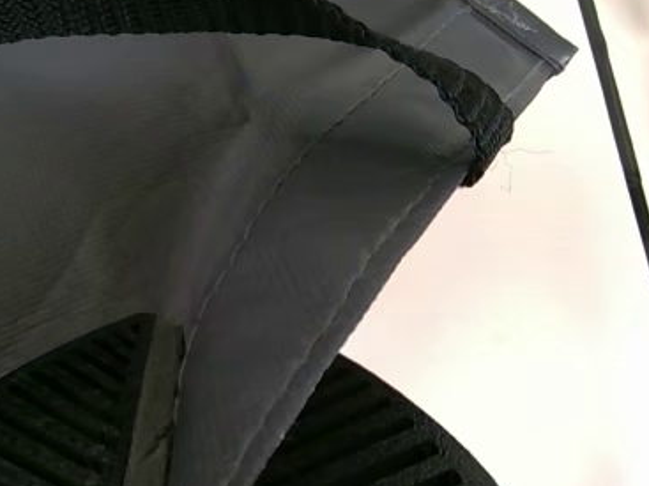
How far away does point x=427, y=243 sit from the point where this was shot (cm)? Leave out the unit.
40.1
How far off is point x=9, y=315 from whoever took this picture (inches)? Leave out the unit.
7.8
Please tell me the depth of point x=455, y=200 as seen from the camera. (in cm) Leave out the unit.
41.9
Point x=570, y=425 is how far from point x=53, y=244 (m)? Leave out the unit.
0.347
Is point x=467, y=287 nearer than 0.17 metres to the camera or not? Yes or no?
no
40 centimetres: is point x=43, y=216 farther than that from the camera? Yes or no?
no
